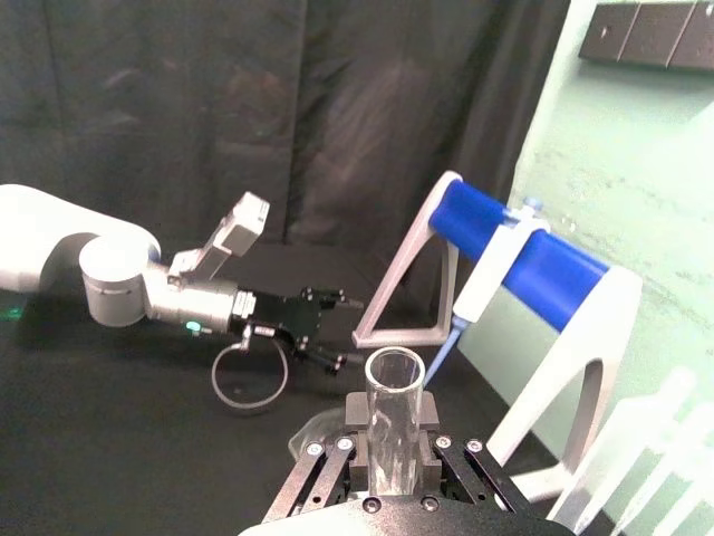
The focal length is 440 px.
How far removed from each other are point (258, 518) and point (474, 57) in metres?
0.84

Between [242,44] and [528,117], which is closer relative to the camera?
[242,44]

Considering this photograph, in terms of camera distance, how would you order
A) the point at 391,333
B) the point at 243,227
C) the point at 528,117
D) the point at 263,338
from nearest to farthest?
the point at 243,227 → the point at 263,338 → the point at 391,333 → the point at 528,117

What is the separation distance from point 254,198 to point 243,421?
25.5cm

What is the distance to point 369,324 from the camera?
651 mm

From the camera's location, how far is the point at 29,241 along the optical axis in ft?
1.35

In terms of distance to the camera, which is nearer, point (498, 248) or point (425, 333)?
point (498, 248)

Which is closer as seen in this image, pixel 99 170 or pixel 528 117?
pixel 99 170

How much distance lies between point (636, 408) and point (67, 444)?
0.50 m

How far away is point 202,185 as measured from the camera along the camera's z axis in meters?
0.82

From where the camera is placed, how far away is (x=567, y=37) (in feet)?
2.75

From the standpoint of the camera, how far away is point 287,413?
509 millimetres

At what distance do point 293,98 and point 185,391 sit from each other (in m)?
0.54

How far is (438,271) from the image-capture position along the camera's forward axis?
107.8 cm

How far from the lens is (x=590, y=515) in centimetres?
38.7

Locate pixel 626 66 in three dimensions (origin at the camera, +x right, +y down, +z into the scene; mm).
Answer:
(459, -344, 740)

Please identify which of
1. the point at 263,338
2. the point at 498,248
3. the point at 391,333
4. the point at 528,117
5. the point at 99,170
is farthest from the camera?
the point at 528,117

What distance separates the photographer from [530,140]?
0.93 m

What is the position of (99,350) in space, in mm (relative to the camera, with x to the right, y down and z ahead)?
(-314, 100, 534)

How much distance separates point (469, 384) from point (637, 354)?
1.072 feet

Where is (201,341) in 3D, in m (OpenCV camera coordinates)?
(-0.208, 0.097, 0.589)

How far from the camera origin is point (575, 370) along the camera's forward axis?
0.38 metres

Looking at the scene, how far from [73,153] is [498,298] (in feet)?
2.96
